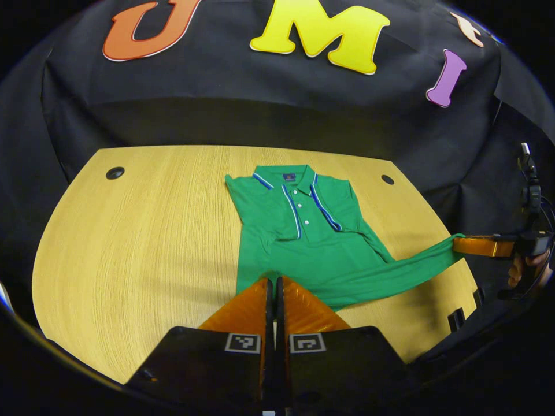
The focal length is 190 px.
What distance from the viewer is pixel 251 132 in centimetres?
46.4

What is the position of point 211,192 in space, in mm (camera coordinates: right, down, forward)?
(-144, -40, 387)

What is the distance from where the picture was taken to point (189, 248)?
294 millimetres

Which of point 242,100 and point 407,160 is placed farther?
point 407,160

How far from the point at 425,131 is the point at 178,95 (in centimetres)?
75.8

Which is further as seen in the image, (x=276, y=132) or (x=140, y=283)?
(x=276, y=132)

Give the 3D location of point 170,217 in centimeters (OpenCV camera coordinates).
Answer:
(-21.5, 2.1, 32.9)

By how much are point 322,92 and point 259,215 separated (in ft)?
1.25

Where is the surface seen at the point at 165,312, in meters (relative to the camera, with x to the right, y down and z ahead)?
(-0.171, 0.179, 0.200)

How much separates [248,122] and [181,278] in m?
0.43

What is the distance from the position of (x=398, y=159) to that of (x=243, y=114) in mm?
558

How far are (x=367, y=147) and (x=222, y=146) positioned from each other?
47.5 cm

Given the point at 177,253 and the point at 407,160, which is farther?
the point at 407,160

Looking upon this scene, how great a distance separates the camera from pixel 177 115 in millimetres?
359

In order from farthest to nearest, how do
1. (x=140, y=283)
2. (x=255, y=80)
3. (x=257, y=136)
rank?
1. (x=257, y=136)
2. (x=255, y=80)
3. (x=140, y=283)

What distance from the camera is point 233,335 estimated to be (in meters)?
0.06

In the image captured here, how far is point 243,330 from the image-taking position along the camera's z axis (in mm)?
71

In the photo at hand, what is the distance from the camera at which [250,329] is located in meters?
0.07

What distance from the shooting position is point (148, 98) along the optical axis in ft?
0.92

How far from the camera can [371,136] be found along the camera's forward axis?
513mm

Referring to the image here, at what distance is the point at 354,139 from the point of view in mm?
524

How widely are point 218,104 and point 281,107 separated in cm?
15.7

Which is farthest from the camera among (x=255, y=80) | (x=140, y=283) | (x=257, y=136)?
(x=257, y=136)
